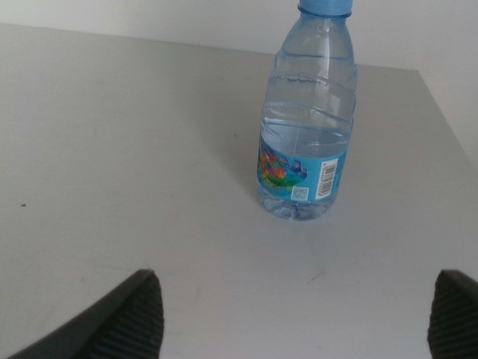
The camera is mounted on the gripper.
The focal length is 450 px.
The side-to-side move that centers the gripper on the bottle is 14 mm to the right.
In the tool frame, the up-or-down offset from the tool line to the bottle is 21 mm up.
